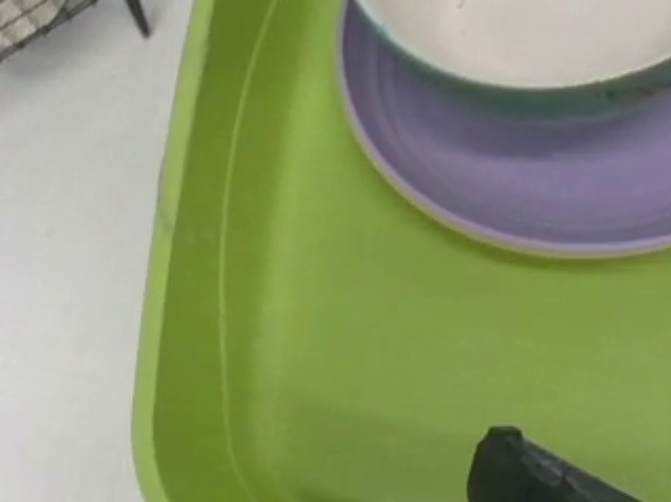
| real distance the glossy lime tray at pixel x=583, y=402 to the point at x=3, y=255 | 27.4 centimetres. |
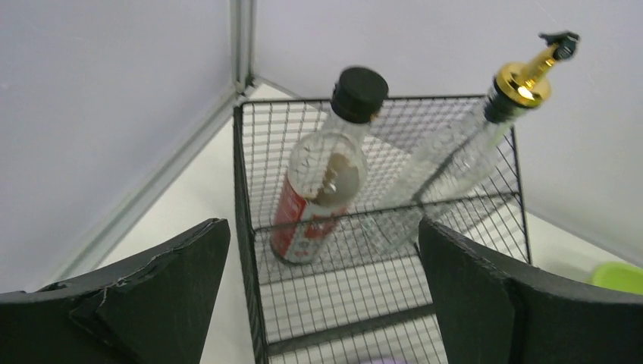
| real distance the black-capped bottle at pixel x=323, y=189 to the gold pourer at pixel x=522, y=84 | 15.1 centimetres. |
